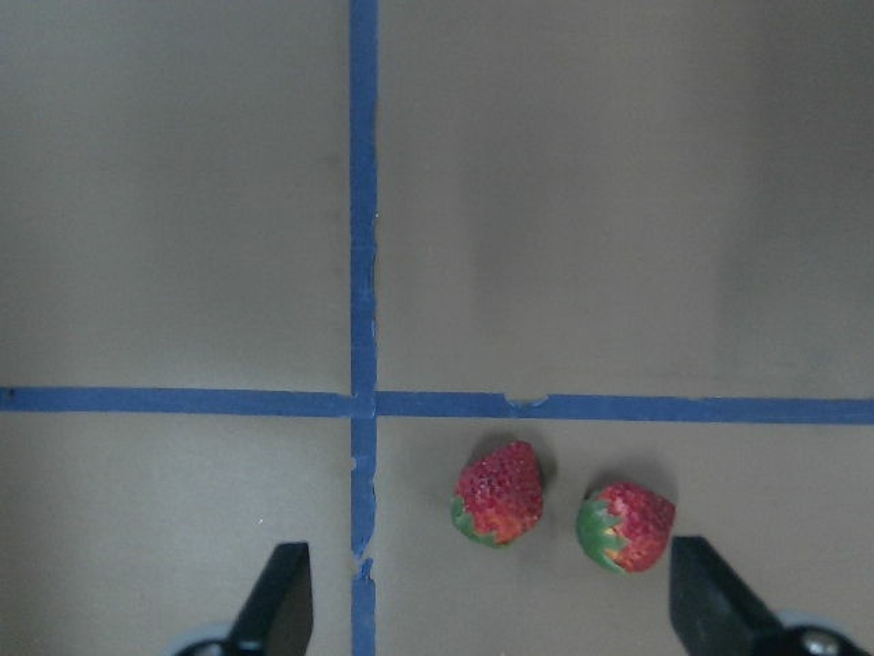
1. Determine whether the gripper is lined up with the strawberry at (499, 491) to a tolerance of 20 millimeters.
yes
2. Along the approach direction, how far is the strawberry at (499, 491) past the fingertips?
about 59 millimeters
